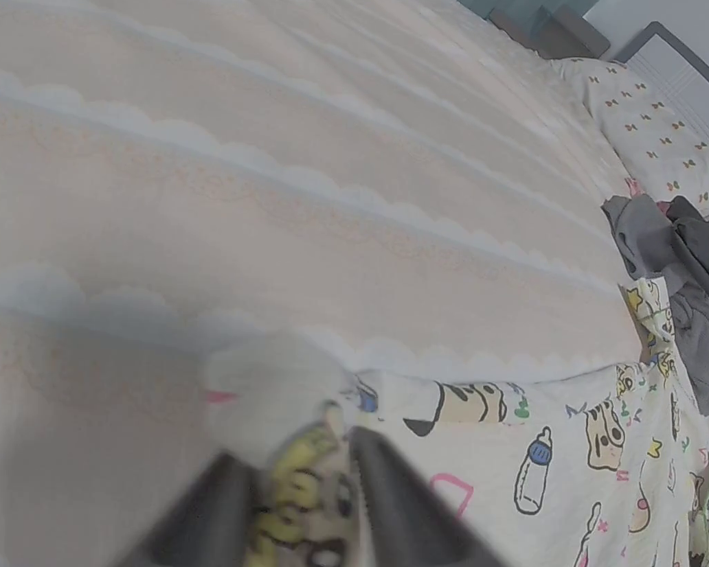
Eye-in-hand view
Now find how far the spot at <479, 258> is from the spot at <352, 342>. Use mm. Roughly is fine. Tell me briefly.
Straight line: 103 mm.
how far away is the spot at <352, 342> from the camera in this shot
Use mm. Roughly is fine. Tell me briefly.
Looks like 123 mm.
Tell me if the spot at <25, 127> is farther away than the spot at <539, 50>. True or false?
False.
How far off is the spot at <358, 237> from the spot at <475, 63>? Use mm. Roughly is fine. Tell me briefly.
Roughly 398 mm.
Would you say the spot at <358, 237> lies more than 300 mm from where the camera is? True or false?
False.
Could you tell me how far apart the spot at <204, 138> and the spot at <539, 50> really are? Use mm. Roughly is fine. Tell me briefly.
I'd say 1459 mm.
